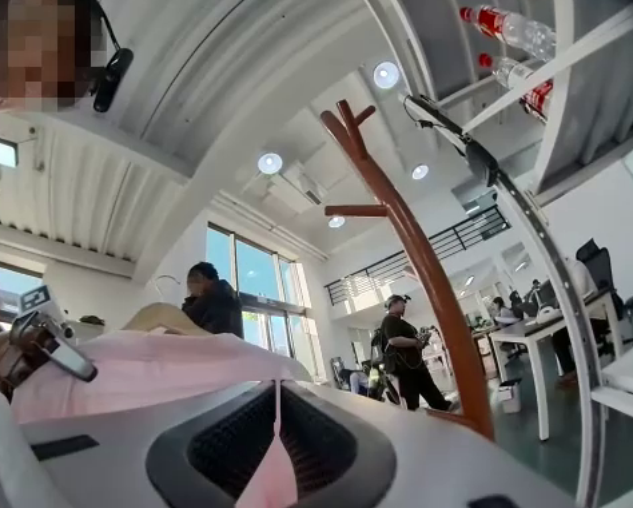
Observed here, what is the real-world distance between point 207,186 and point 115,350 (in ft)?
5.136

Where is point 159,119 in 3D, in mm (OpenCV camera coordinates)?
(-1037, -990, 1035)

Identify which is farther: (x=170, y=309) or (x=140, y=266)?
(x=140, y=266)

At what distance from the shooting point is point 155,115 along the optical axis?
99.7cm

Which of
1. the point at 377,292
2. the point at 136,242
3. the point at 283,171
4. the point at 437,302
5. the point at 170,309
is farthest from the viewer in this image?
the point at 377,292

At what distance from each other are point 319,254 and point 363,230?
1.631 meters

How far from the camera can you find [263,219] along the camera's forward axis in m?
4.894

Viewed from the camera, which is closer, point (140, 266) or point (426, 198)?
point (140, 266)

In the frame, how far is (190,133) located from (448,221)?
6236mm

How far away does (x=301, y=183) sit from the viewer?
4.627 m

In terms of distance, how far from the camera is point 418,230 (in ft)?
0.713

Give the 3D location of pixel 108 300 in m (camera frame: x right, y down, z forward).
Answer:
(-2.597, 0.523, 1.696)

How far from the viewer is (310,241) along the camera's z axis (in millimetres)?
6422

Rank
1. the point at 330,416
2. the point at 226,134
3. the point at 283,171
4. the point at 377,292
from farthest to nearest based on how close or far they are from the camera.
1. the point at 377,292
2. the point at 283,171
3. the point at 226,134
4. the point at 330,416

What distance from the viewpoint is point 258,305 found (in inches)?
169.17

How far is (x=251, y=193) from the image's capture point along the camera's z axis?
441.9 centimetres

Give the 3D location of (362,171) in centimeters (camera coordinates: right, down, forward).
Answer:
(6.6, -11.5, 28.0)

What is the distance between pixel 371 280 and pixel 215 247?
14.442 ft

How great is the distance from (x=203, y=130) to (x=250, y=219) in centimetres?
359.4

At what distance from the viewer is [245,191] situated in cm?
432.8

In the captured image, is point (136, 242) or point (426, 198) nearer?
point (136, 242)

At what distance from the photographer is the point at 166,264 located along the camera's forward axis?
2645 mm

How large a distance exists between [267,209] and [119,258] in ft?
11.398
